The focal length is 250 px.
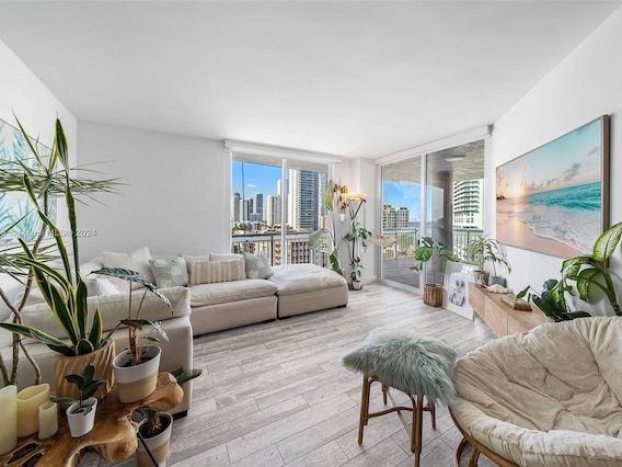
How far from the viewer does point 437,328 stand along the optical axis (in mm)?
2967

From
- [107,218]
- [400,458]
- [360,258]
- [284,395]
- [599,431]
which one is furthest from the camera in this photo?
[360,258]

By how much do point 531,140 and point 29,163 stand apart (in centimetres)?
435

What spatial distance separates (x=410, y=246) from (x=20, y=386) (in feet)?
15.5

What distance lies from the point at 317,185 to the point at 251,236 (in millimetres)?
1654

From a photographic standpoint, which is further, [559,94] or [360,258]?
[360,258]

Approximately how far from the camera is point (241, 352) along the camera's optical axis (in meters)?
2.40

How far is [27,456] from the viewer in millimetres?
763

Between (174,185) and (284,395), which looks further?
(174,185)

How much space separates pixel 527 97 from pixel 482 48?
107 centimetres

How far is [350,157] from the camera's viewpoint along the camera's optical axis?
4.96 metres

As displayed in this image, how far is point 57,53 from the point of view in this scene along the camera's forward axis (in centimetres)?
180

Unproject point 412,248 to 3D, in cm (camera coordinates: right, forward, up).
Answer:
(183, 451, -27)

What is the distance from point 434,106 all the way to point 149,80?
2817 millimetres

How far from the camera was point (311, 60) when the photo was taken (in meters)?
1.91

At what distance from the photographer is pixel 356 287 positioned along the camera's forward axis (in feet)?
15.2

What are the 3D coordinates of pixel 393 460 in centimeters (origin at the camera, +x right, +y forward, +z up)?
(45, 135, -123)

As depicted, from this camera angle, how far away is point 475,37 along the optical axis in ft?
5.56

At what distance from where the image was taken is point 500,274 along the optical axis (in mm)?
2929

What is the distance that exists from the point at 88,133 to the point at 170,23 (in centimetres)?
245

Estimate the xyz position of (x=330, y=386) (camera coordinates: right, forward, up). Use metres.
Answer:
(0.15, 1.93, -1.19)

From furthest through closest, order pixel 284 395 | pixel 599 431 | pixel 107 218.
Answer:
pixel 107 218 > pixel 284 395 > pixel 599 431
